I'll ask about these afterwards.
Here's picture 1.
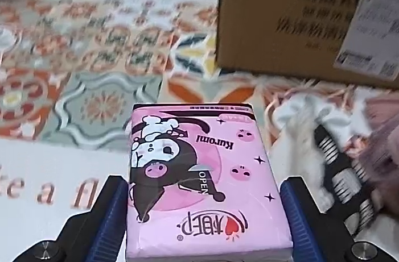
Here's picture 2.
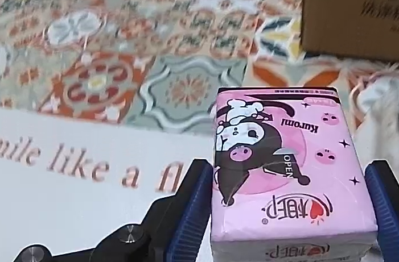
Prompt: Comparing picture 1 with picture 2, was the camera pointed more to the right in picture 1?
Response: yes

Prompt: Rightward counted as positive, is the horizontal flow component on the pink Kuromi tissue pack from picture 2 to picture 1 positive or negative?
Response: negative

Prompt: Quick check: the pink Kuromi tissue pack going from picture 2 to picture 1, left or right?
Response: left

